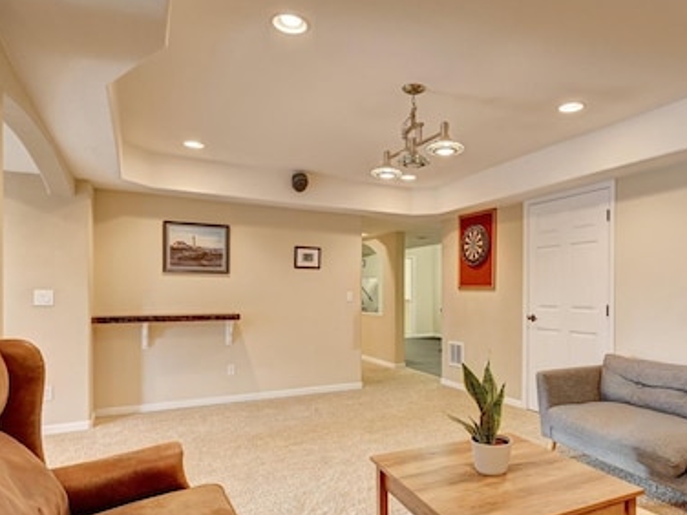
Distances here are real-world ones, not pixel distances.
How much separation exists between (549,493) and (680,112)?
266cm

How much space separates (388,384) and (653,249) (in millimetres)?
3429

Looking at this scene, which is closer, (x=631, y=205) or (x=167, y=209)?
(x=631, y=205)

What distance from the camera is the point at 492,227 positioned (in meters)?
4.92

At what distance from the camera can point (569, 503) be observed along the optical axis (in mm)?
1420

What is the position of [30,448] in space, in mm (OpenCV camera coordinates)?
(-1060, 670, 1703)

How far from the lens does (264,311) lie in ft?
17.1

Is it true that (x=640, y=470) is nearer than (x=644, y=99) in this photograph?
Yes

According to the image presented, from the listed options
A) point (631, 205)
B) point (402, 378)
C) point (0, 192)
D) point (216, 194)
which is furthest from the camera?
point (402, 378)

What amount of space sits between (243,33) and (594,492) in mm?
2502

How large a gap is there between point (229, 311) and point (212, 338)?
0.33 metres

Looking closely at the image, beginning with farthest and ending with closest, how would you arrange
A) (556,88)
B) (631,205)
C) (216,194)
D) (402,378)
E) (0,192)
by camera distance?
(402,378) > (216,194) > (631,205) > (556,88) > (0,192)

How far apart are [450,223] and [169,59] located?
149 inches

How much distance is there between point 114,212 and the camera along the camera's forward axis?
476 cm

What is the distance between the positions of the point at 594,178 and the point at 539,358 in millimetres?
1787

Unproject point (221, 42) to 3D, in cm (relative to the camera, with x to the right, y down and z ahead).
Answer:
(-57, -105, 249)

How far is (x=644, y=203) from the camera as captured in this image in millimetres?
3359

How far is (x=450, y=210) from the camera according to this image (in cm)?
519

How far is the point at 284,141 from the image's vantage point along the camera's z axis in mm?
4013

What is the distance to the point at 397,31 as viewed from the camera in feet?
7.44

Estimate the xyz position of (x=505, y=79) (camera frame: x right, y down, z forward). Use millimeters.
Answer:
(965, -1030, 2675)

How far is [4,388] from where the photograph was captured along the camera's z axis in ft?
5.03

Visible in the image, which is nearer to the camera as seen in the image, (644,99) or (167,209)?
(644,99)
